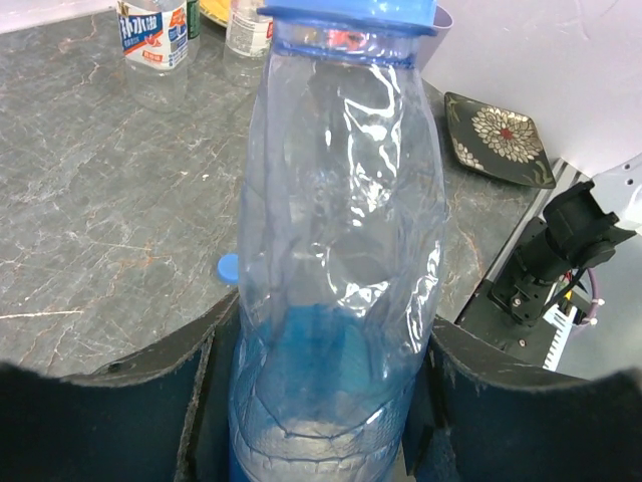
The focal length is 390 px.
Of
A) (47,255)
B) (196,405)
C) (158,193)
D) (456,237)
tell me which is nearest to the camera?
(196,405)

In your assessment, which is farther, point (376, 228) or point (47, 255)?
point (47, 255)

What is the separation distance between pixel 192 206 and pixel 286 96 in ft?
1.38

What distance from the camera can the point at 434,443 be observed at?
80mm

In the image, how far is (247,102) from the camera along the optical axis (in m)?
0.59

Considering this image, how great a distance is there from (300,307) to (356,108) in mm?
41

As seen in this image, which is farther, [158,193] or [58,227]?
[158,193]

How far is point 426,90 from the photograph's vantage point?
753mm

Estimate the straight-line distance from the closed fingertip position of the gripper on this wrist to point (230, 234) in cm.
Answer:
33.2

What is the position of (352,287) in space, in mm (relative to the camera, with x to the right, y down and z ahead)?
(5, 9, 80)

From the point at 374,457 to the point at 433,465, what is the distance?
0.01m

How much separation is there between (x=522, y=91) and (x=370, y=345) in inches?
31.35

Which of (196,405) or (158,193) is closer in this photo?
(196,405)

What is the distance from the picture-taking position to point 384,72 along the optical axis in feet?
0.25

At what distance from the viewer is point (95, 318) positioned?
371 millimetres

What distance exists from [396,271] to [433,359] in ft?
0.07

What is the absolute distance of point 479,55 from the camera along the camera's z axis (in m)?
0.73

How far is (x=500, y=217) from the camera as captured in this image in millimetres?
614

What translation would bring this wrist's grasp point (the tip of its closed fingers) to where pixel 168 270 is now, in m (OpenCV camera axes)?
(-0.167, 0.012, 0.267)

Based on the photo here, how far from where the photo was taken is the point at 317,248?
7.9cm

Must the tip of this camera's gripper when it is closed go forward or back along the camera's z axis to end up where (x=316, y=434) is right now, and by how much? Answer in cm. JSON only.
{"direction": "back", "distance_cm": 6.3}

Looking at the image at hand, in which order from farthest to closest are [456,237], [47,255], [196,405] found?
[456,237]
[47,255]
[196,405]

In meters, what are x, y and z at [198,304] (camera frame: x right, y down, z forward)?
(-0.133, 0.065, 0.406)

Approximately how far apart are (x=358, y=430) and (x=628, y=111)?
2.604 feet

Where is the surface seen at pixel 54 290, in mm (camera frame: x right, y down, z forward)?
(-262, 47, 374)

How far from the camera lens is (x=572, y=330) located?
1.732 ft

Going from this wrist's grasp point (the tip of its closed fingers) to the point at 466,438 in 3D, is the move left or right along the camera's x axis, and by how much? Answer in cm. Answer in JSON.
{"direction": "right", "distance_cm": 2.4}
